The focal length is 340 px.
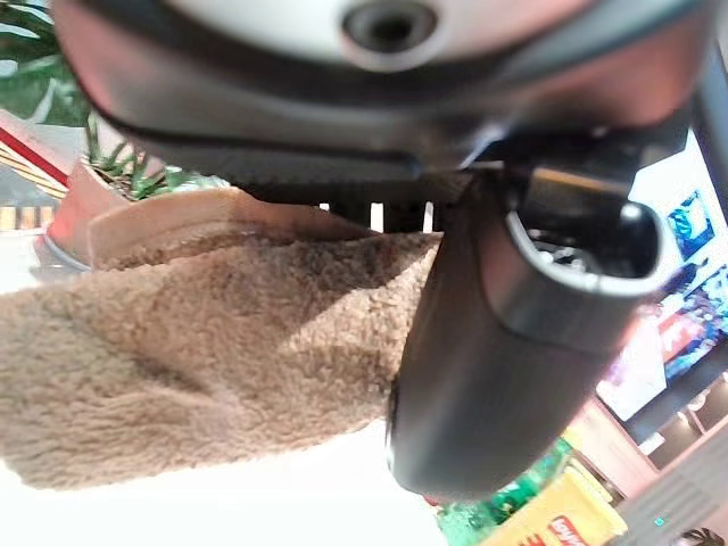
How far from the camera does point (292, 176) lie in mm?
63

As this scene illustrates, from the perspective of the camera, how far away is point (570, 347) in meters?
0.053

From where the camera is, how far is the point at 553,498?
38.4cm

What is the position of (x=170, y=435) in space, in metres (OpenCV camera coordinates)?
(-0.054, 0.037, 0.088)

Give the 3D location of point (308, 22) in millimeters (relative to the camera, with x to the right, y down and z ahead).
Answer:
(-9, -32, 42)

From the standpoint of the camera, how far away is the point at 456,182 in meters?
0.065

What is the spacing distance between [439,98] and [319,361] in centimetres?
6.6

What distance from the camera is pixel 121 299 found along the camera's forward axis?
9.4 cm

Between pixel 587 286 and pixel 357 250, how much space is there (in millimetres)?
61

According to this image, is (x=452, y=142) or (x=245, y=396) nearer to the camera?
(x=452, y=142)

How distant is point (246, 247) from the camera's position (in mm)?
96

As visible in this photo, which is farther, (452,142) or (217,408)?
(217,408)

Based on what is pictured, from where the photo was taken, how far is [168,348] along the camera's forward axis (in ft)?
0.302

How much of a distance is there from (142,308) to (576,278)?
10.2cm

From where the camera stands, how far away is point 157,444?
0.288 feet

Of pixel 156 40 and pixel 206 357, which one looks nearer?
pixel 156 40
